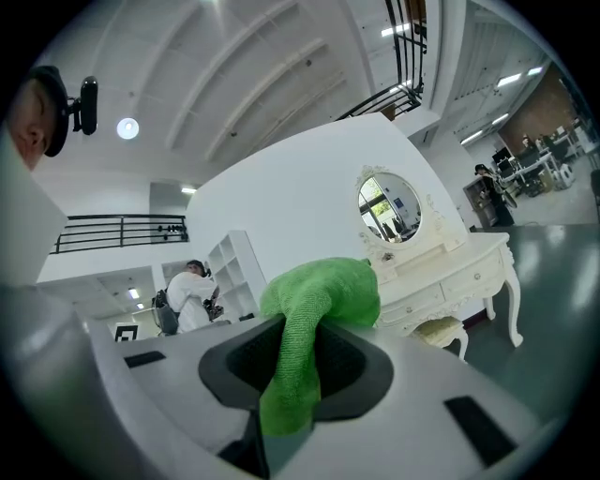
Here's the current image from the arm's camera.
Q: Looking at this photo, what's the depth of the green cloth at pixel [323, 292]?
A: 4 inches
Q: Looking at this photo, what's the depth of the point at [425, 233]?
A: 34 inches
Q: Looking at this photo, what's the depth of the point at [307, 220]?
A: 54 inches
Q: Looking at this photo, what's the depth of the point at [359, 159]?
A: 43 inches
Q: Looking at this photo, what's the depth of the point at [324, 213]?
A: 50 inches
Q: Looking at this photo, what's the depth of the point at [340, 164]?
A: 47 inches
